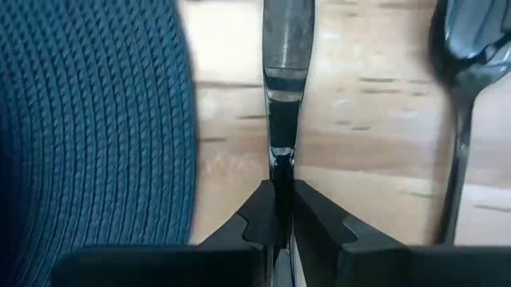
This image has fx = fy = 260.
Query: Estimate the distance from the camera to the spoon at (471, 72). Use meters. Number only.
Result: 0.096
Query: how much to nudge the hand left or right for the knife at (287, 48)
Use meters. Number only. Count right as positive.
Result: 0.002
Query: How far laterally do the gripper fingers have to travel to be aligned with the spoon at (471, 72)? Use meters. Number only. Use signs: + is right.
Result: 0.070
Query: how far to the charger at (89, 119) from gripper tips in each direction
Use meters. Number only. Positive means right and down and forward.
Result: -0.085, -0.026, 0.015
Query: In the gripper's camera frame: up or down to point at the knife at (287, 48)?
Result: up
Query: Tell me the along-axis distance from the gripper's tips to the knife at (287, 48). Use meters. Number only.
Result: 0.014
